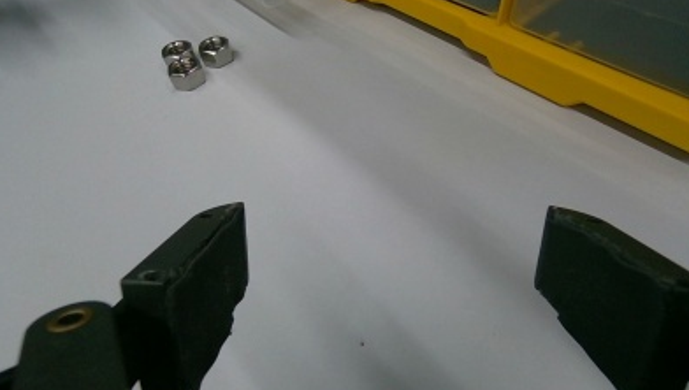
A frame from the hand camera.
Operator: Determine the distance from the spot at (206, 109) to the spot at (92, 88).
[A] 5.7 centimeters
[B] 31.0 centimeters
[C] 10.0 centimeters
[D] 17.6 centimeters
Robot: [C] 10.0 centimeters
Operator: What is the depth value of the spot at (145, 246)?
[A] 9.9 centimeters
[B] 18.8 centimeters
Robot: [B] 18.8 centimeters
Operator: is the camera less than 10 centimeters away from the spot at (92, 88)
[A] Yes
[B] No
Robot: [B] No
